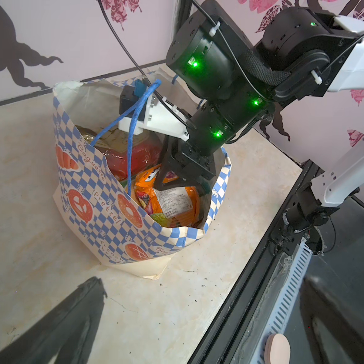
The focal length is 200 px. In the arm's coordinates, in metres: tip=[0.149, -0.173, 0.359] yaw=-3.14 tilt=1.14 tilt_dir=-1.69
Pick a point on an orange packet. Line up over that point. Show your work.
Orange packet: at (169, 202)
Going straight down, the gripper lands at: (144, 329)
Offset right in the image: about 0.003 m
Offset up in the image: about 0.145 m
Image right, in the arm's axes = (cos(yaw), sin(yaw)) = (cos(-3.14), sin(-3.14)) = (-1.000, -0.002)
Image up, in the arm's axes = (-sin(yaw), cos(yaw)) = (0.002, -1.000)
Move = offset right * image right + offset up * image up = 0.003 * (-1.000, -0.002) + 0.145 * (0.002, -1.000) = (-0.003, -0.145) m
Target = tip + move = (0.149, -0.173) + (-0.003, -0.145) = (0.146, -0.318) m
Distance to move = sqrt((-0.003)^2 + (-0.145)^2) = 0.145 m
Lined up to begin with (within 0.02 m)? 0.145 >= 0.02, so no
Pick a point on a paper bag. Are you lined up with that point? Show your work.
Paper bag: at (94, 195)
Going straight down, the gripper lands at: (144, 329)
Offset right in the image: about -0.098 m
Offset up in the image: about 0.125 m
Image right, in the arm's axes = (cos(yaw), sin(yaw)) = (cos(-3.14), sin(-3.14)) = (-1.000, -0.002)
Image up, in the arm's axes = (-sin(yaw), cos(yaw)) = (0.002, -1.000)
Move = offset right * image right + offset up * image up = -0.098 * (-1.000, -0.002) + 0.125 * (0.002, -1.000) = (0.098, -0.125) m
Target = tip + move = (0.149, -0.173) + (0.098, -0.125) = (0.247, -0.298) m
Distance to move = sqrt(0.098^2 + (-0.125)^2) = 0.159 m
Lined up (within 0.02 m)? 0.159 >= 0.02, so no
